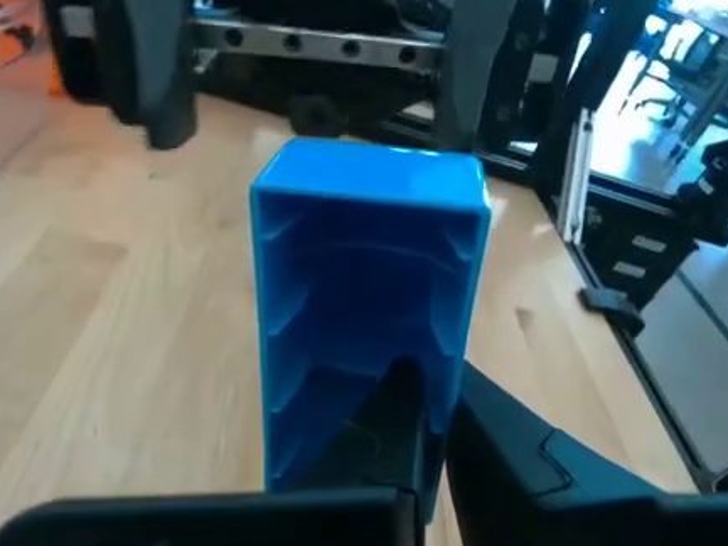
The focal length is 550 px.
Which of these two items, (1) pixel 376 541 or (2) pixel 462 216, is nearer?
(1) pixel 376 541

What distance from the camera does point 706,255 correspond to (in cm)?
289.8

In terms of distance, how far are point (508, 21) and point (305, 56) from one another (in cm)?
6.9

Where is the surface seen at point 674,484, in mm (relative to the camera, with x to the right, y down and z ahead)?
(191, 130, 325)

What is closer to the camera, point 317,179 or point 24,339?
point 317,179

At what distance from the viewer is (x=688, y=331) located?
216.9 cm

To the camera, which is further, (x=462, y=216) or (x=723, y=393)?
(x=723, y=393)

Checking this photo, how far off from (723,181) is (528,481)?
2.431 ft

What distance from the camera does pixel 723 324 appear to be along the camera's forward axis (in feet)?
7.59

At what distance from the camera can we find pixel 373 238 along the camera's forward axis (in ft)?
0.30

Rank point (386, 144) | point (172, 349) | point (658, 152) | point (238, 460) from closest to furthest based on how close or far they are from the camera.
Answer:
point (238, 460), point (172, 349), point (386, 144), point (658, 152)

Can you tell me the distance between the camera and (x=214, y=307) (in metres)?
0.33

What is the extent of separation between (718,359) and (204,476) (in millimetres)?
2349

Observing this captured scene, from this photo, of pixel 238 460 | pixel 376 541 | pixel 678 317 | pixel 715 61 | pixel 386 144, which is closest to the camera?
pixel 376 541

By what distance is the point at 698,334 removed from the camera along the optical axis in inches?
85.83

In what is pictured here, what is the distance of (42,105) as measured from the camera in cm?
45.5

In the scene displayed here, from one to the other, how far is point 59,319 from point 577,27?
277mm

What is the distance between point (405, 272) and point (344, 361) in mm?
22

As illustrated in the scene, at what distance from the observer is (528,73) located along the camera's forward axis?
187 millimetres

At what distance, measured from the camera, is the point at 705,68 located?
3884 millimetres

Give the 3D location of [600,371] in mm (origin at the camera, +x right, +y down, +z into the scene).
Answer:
(176, 73, 397)

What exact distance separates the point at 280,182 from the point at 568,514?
2.11 inches

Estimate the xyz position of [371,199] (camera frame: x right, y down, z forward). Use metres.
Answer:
(0.001, -0.010, 0.075)
